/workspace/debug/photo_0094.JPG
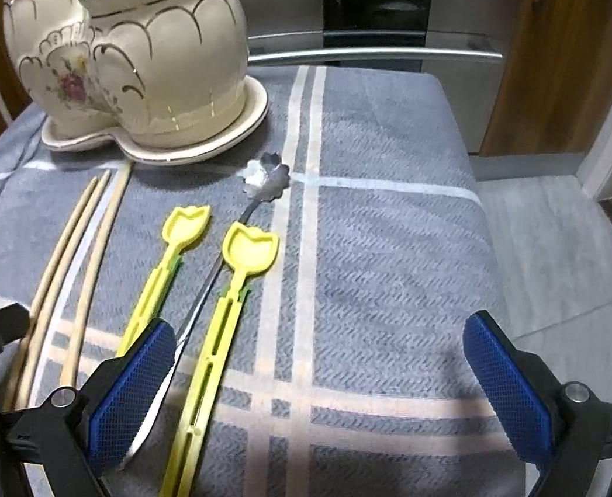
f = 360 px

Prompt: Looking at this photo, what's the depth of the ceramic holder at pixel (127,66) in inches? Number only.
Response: 5.4

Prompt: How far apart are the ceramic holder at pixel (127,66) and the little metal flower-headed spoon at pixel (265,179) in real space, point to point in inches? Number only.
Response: 3.6

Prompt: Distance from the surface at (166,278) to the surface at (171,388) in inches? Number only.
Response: 2.0

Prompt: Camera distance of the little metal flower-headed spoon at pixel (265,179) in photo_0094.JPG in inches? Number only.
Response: 7.4

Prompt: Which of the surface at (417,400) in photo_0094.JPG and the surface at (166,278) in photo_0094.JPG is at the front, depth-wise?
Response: surface at (417,400) in photo_0094.JPG

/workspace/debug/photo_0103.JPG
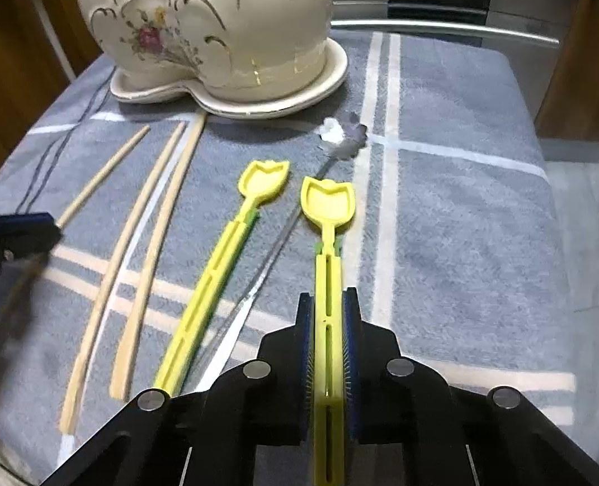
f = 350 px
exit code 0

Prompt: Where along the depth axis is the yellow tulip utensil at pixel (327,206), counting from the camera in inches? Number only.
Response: 6.2

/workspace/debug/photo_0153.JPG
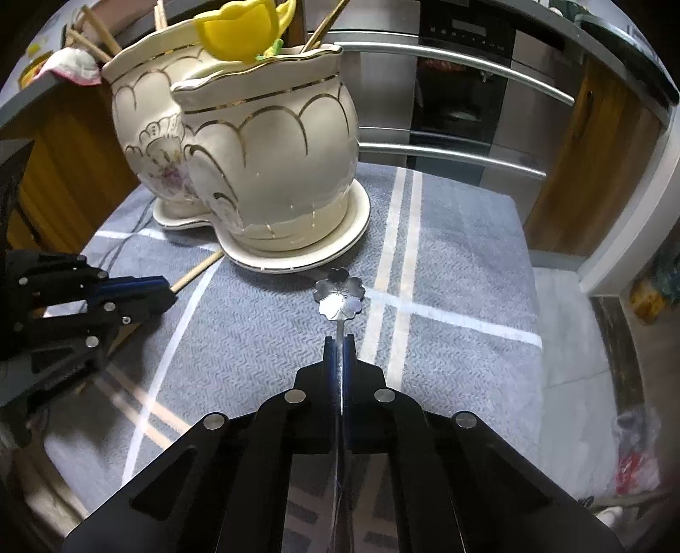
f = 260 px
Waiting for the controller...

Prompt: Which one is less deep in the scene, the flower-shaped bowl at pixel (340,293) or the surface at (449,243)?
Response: flower-shaped bowl at pixel (340,293)

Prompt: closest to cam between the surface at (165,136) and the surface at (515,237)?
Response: surface at (165,136)

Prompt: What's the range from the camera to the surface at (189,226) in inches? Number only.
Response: 6.3

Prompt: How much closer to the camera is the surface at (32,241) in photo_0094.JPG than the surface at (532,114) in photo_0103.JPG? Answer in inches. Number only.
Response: 18.0

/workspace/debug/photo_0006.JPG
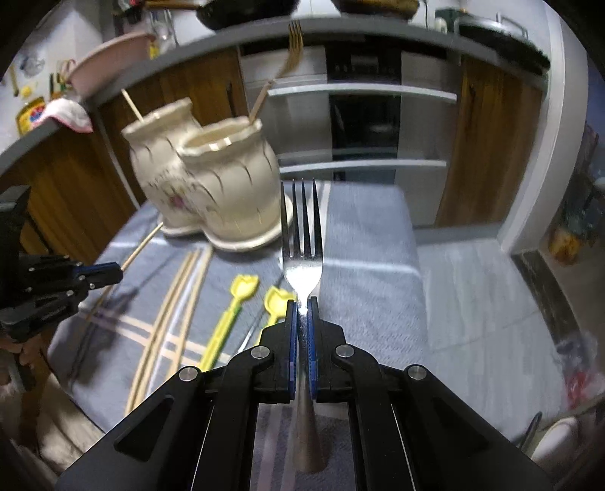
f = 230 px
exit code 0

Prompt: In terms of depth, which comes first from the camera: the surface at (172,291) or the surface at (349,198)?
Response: surface at (172,291)

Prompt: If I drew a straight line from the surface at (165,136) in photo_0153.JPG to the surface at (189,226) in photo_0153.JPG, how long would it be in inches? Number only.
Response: 2.8

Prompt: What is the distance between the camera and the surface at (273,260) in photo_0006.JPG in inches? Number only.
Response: 9.0

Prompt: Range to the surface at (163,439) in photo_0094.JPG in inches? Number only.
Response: 4.7

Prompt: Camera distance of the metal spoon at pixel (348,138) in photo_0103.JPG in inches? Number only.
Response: 6.8

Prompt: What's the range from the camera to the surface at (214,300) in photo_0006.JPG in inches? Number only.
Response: 7.9

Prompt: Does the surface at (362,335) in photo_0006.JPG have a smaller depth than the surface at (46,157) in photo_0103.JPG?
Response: yes

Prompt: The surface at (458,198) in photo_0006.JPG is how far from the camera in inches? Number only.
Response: 27.4

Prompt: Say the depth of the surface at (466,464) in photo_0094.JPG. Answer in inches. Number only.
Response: 4.2

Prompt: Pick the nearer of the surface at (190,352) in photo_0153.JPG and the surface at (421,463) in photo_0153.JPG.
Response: surface at (421,463) in photo_0153.JPG

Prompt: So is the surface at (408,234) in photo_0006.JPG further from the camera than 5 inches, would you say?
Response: yes

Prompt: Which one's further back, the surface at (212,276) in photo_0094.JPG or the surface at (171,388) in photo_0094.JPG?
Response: surface at (212,276) in photo_0094.JPG

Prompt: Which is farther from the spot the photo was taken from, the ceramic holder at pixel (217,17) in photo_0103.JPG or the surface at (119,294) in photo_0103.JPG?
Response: surface at (119,294) in photo_0103.JPG

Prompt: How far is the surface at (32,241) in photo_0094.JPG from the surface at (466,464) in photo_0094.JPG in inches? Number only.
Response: 10.1

